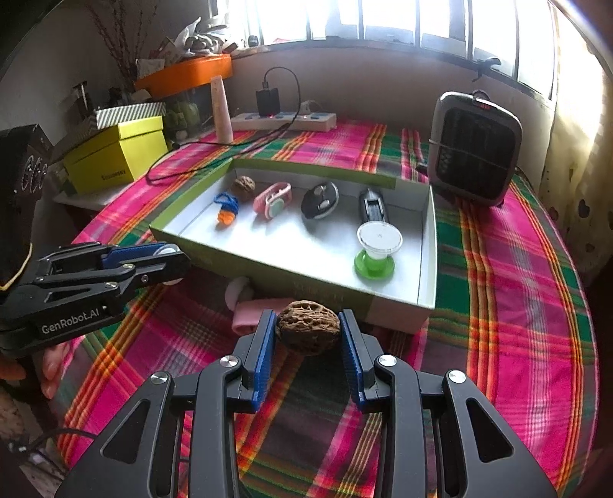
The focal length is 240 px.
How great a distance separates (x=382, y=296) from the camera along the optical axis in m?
0.127

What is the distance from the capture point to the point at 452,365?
0.413ft

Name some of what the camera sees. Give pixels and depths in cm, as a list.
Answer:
- brown walnut (307,332): 10.1 cm

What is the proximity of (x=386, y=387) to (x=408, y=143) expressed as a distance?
1.472ft

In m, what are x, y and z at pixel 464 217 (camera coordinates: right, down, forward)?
(0.188, -0.046, 0.228)

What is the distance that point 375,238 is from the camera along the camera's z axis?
163 millimetres

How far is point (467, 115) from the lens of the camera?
182 millimetres

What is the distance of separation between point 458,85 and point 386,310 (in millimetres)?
594

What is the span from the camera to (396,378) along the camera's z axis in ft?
0.222

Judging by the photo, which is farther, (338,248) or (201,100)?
(201,100)

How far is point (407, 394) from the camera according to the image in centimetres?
5.9

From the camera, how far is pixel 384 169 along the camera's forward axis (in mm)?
301

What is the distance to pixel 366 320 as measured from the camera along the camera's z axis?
5.96 inches

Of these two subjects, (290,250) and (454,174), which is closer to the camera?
(290,250)

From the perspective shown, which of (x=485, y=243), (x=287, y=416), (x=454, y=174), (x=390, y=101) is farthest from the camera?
(x=390, y=101)

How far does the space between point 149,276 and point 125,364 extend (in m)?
0.093

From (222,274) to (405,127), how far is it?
20.89 inches

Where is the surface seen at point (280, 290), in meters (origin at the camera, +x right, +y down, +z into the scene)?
(-0.017, 0.023, 0.163)
